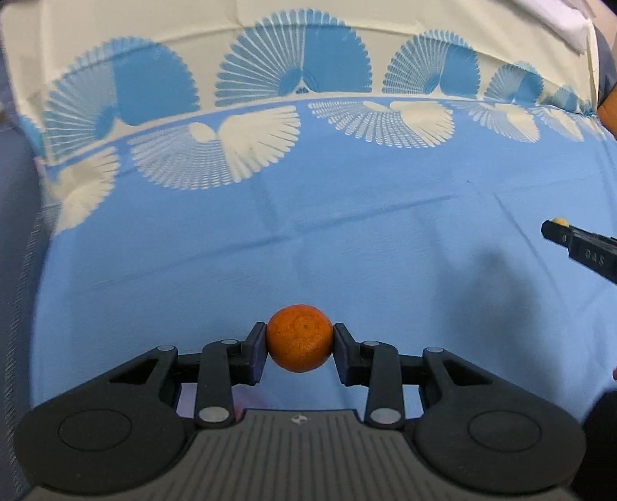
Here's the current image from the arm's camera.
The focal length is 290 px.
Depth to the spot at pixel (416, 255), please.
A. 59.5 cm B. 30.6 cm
B
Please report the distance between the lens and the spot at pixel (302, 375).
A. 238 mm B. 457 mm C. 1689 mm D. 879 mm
A
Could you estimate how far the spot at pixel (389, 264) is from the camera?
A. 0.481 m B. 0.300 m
B
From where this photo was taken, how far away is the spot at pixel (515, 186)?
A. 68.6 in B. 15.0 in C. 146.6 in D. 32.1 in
B
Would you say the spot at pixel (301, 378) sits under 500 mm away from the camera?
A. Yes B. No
A
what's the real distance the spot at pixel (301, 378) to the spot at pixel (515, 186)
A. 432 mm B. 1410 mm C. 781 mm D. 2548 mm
A
